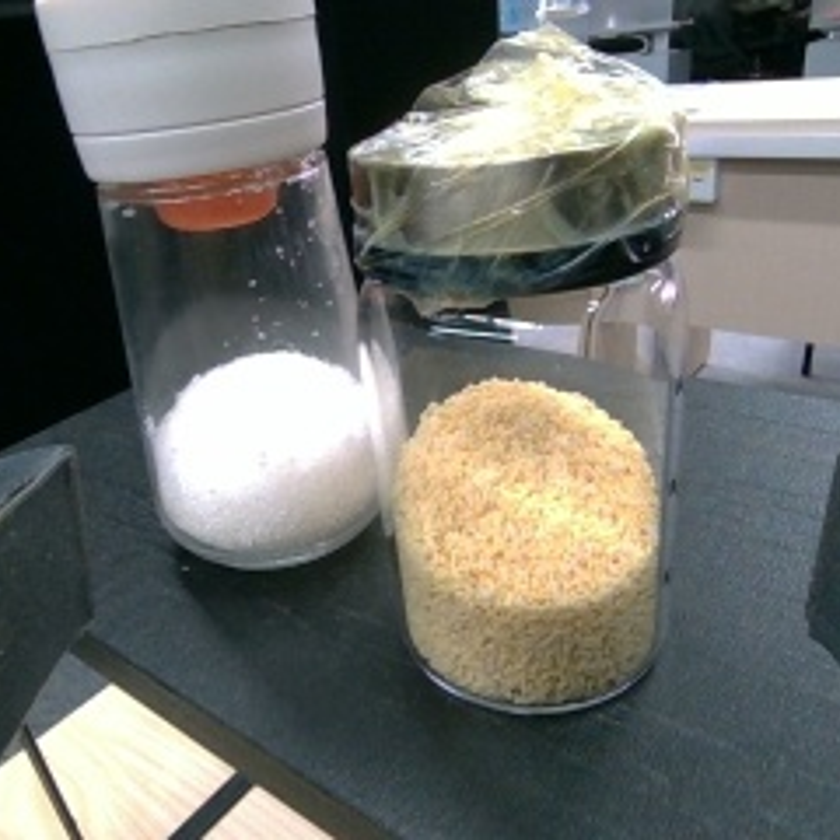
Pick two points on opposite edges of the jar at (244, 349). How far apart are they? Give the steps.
Physical size ≈ 9.6 cm
Opposite edges: (216, 178), (280, 565)
Apparent size = √((280 - 216)² + (565 - 178)²) = 392 px
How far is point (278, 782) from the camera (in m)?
0.152
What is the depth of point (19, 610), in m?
0.077
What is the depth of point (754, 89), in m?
1.703
